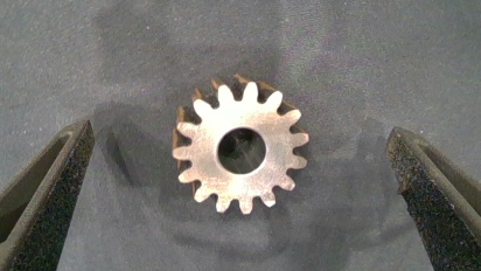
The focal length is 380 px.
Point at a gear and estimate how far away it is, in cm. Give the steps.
Position in the image: (251, 148)
Endpoints: (235, 199), (246, 79)
Span in the image = sqrt((246 - 235)^2 + (199 - 79)^2) = 121 px
Real span ≈ 3.8 cm
Distance = focal length * real span / span in the image = 380 * 3.8 / 121 = 11.9 cm
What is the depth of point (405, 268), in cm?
16.6
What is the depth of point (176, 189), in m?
0.145
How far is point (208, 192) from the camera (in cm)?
11.9
